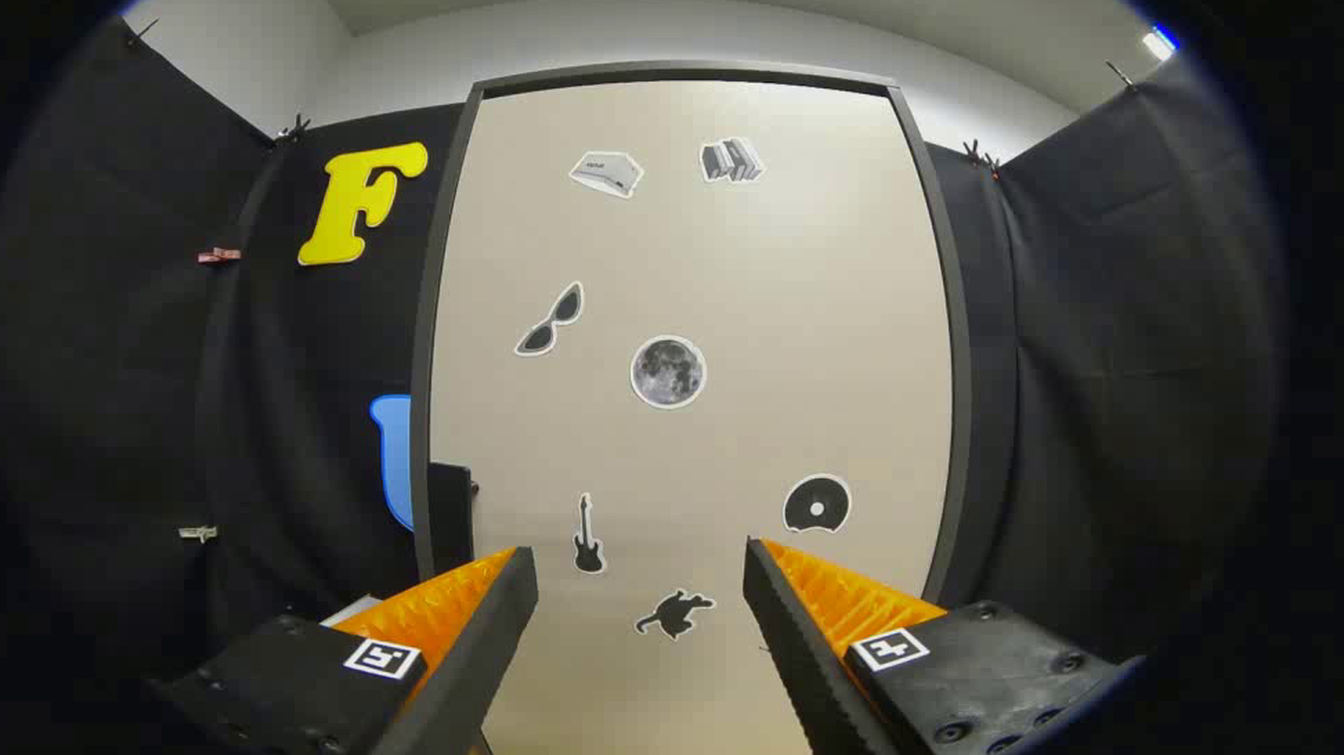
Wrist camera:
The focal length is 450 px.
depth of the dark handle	26.1 centimeters
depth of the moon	26.3 centimeters
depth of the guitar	25.3 centimeters
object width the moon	4.4 centimeters
